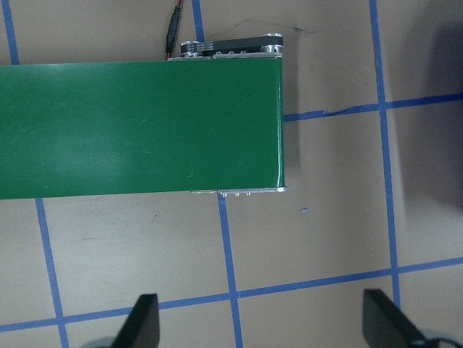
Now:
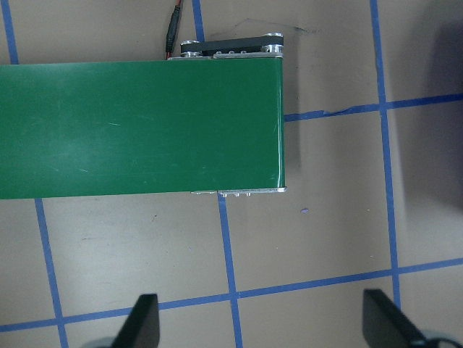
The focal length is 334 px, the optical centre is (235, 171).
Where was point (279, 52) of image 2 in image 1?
[279, 52]
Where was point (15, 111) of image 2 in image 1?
[16, 111]
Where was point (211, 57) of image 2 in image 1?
[211, 57]
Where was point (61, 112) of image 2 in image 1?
[62, 112]
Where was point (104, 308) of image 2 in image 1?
[104, 308]
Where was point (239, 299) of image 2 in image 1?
[239, 299]
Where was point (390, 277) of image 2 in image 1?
[390, 276]
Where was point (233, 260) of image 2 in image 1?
[233, 260]
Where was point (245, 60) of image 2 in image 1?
[245, 60]
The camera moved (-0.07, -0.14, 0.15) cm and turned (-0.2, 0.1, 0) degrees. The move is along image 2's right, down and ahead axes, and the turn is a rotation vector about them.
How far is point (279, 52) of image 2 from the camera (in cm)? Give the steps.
Match in image 1: (279, 52)
Lens distortion: small
With the camera's turn undone = (279, 52) rotated by (0.2, -0.1, 0) degrees = (278, 51)
Parallax in x = 278 − 279 = -1 px, too small to triangulate
Depth ≈ 38.3 cm
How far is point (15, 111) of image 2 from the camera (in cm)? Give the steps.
Match in image 1: (16, 111)
Lens distortion: small
With the camera's turn undone = (16, 111) rotated by (0.2, -0.1, 0) degrees = (15, 110)
Parallax in y = 110 − 111 = -1 px, too small to triangulate
Depth ≈ 37.1 cm
